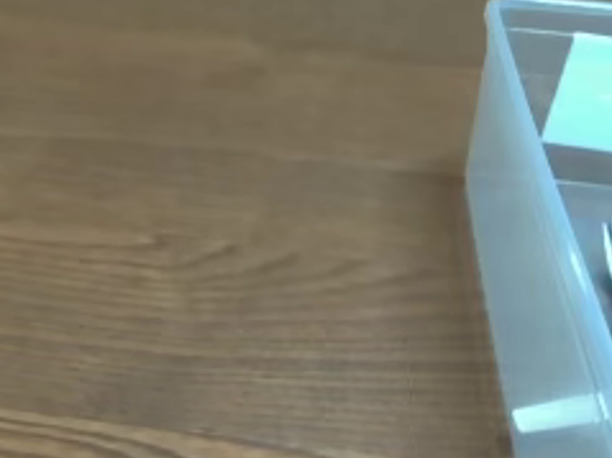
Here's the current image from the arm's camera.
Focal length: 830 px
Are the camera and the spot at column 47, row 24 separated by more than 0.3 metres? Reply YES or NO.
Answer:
YES
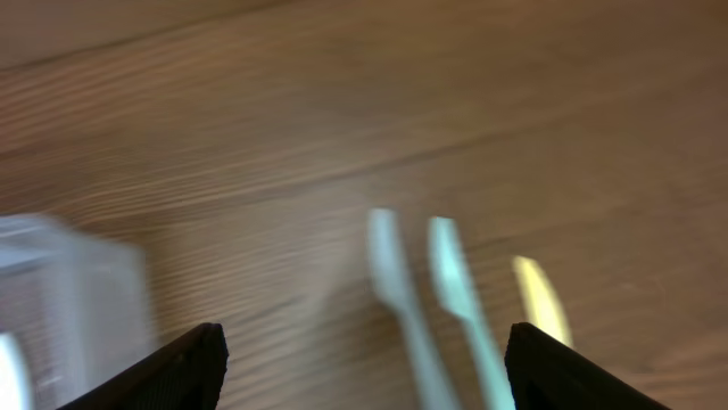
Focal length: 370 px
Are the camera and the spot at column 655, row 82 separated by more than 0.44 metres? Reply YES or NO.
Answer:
NO
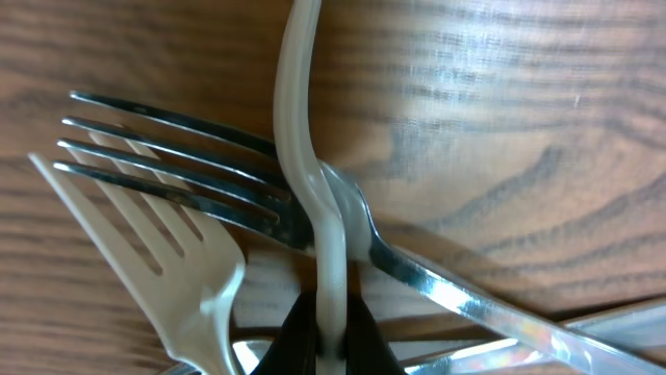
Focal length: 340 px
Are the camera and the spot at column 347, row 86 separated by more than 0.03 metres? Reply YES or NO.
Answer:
YES
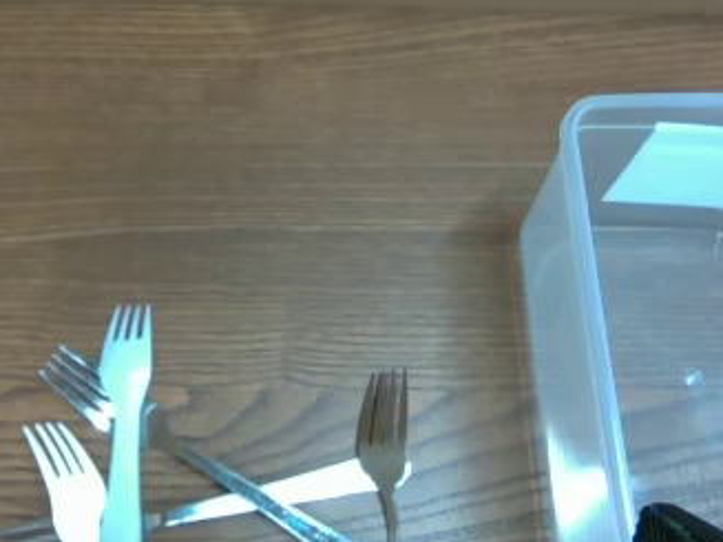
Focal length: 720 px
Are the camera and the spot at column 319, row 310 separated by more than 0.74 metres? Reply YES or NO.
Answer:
NO
